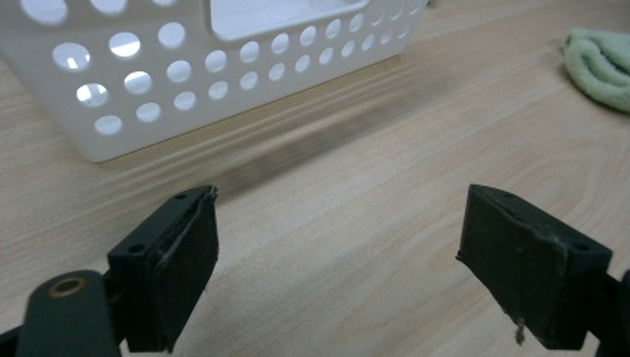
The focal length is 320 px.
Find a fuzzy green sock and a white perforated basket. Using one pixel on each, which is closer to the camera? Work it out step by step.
Fuzzy green sock: at (596, 48), depth ≈ 22.2 cm
White perforated basket: at (138, 69), depth ≈ 10.9 cm
Depths: 10.9 < 22.2
Answer: white perforated basket
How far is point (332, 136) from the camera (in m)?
0.17
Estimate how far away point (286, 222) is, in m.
0.14
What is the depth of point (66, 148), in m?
0.14
